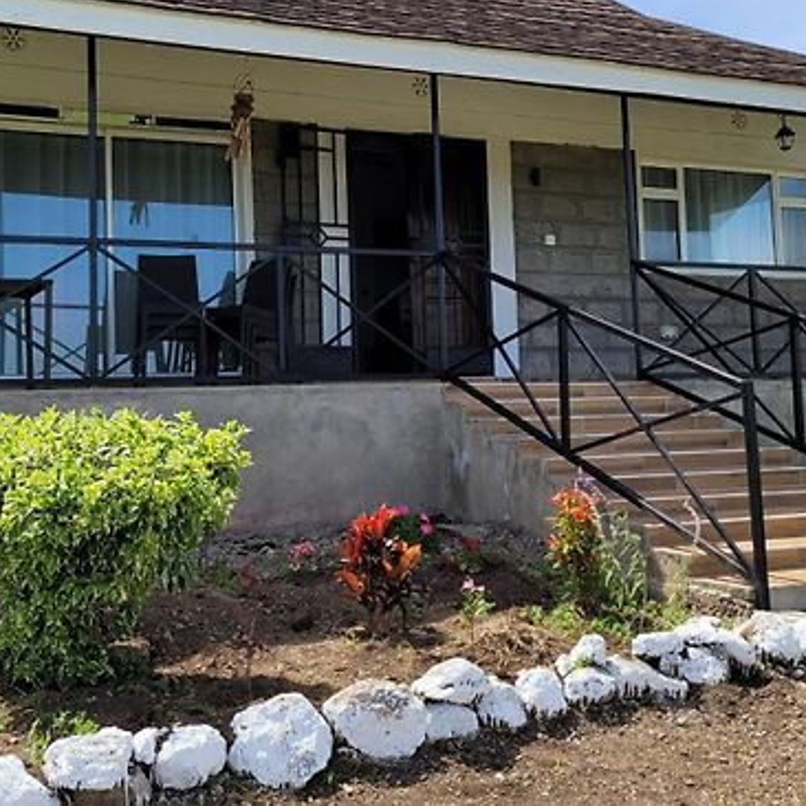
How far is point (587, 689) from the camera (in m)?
4.570
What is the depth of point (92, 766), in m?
3.590
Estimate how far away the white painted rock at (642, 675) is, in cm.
471.1
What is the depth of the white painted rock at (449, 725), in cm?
421.9
